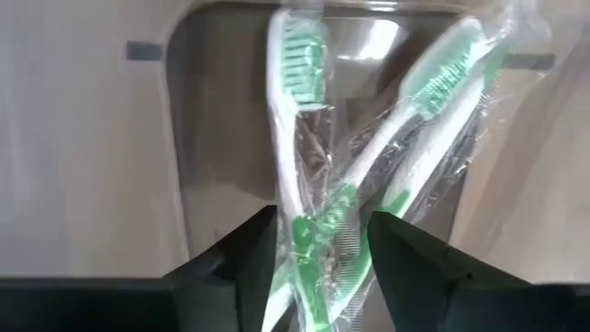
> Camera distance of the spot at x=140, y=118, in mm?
about 108 mm
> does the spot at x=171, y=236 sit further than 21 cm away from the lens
no
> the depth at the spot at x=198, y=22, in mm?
about 99 mm
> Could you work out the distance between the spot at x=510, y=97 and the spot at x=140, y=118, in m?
about 0.144 m
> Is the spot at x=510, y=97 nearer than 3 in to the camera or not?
no
